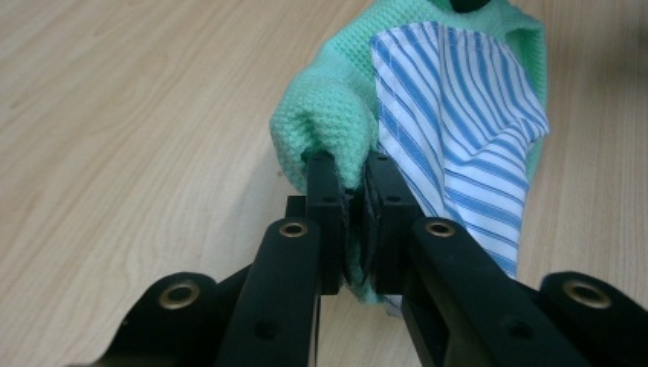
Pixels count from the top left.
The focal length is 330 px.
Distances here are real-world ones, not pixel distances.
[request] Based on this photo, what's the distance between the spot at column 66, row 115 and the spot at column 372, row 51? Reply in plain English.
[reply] That's roughly 0.209 metres.
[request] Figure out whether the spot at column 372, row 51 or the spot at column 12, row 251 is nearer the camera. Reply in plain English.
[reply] The spot at column 372, row 51 is closer to the camera.
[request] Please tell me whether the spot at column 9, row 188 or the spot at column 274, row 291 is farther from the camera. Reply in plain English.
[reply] The farther one is the spot at column 9, row 188.
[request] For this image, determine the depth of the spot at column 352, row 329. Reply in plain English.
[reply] Somewhere near 0.157 metres.
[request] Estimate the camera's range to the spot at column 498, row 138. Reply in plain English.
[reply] Its depth is about 0.133 metres.
